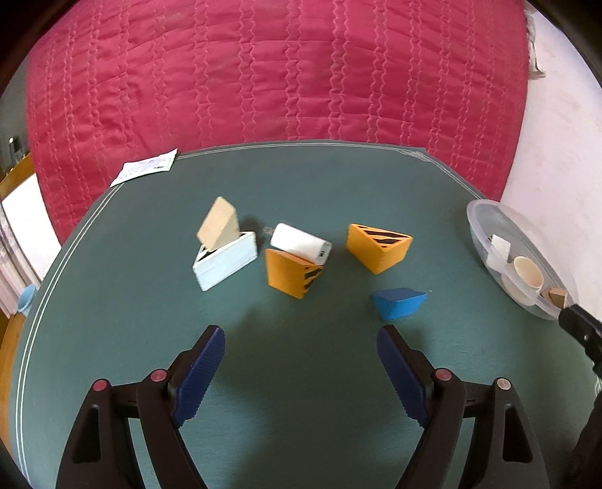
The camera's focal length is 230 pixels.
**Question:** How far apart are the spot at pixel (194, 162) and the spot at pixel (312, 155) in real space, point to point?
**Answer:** 23.1 centimeters.

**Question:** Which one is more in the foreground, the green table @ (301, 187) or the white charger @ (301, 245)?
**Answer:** The white charger.

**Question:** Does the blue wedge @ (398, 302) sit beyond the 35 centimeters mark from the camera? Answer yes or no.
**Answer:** No.

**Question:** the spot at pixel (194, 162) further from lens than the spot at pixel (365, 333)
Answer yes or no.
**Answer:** Yes.

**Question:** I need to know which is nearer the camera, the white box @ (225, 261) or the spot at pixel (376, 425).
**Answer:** The spot at pixel (376, 425).

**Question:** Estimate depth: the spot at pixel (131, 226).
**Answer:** 24.4 centimeters.

